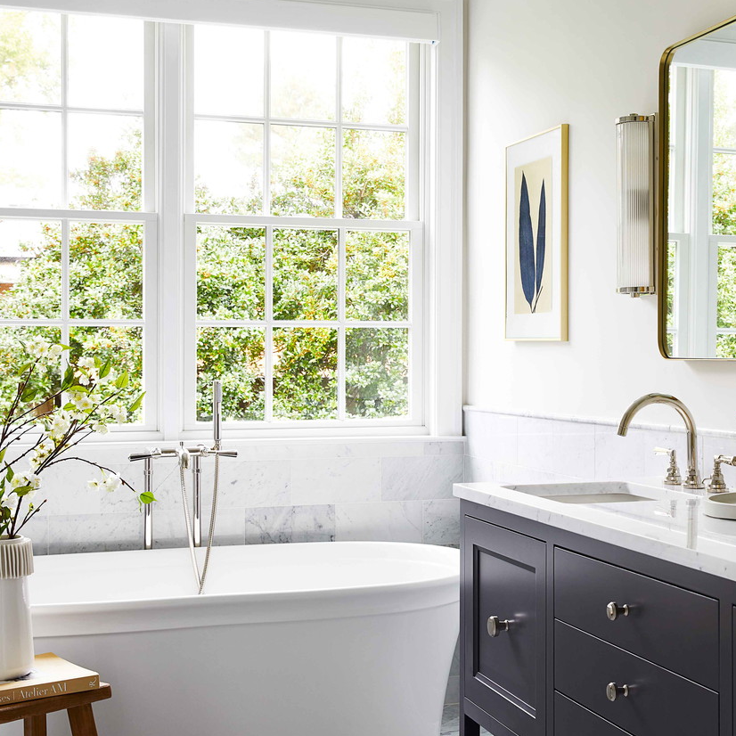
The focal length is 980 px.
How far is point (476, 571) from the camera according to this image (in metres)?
2.34

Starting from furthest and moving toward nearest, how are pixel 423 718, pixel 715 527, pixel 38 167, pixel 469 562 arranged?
pixel 38 167 > pixel 423 718 > pixel 469 562 > pixel 715 527

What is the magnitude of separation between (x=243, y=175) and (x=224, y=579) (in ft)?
5.15

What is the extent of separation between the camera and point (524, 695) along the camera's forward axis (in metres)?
2.11

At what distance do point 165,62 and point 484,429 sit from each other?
1.86 meters

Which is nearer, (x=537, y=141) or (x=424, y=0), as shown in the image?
(x=537, y=141)

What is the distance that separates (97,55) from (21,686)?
2.38 m

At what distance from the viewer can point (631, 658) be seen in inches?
67.2

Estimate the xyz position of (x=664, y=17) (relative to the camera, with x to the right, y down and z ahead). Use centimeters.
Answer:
(80, -95, 262)

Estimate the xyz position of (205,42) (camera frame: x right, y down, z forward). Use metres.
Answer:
(-0.64, -1.27, 3.81)

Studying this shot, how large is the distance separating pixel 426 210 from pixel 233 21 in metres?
1.06

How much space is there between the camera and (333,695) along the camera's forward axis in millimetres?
2927

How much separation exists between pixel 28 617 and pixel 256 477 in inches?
52.9

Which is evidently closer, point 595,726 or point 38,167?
point 595,726

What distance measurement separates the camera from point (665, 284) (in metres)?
2.57

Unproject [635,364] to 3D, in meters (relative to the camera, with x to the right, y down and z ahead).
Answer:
(0.76, -0.01, 2.77)

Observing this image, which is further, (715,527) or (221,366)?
(221,366)

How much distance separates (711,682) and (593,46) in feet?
6.83

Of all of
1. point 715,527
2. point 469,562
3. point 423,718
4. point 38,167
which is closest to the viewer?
point 715,527

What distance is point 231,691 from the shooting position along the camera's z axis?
2841 millimetres

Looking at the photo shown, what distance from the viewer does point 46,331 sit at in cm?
366

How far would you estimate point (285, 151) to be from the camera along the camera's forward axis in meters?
3.91

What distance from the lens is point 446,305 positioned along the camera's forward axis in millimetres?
3964
